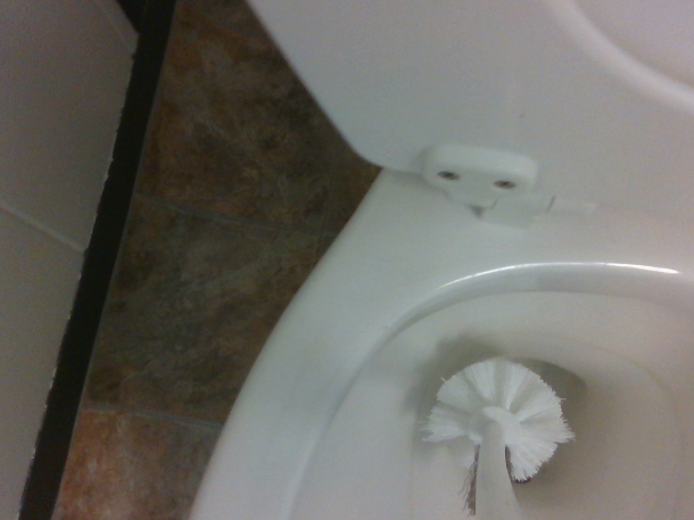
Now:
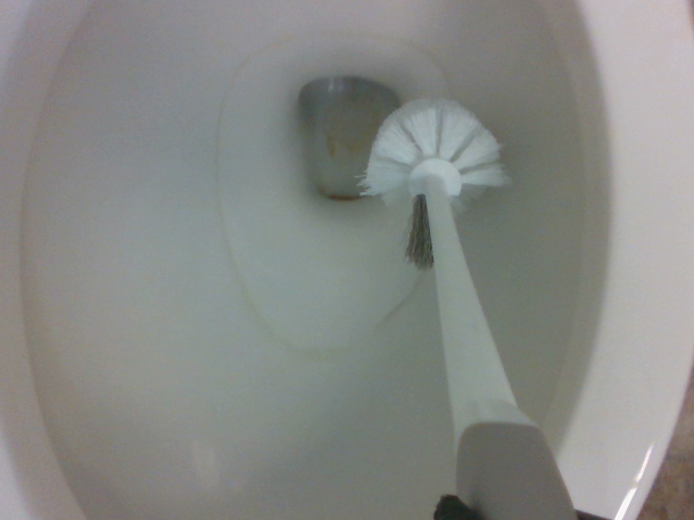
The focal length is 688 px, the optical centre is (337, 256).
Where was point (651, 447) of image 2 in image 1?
out of view
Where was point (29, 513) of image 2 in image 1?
out of view
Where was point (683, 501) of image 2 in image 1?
out of view
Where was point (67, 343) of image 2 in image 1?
out of view
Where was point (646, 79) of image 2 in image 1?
out of view
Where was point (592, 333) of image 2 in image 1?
out of view
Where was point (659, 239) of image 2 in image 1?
out of view
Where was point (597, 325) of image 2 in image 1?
out of view
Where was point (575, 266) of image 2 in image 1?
out of view
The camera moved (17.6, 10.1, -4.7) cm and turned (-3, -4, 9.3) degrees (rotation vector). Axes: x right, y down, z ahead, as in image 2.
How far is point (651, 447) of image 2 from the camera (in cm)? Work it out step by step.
In image 1: out of view, so can't triangulate
Depth by eye: about 27.2 cm
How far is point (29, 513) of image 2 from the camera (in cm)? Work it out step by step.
In image 1: out of view, so can't triangulate
Depth by eye: about 31.3 cm
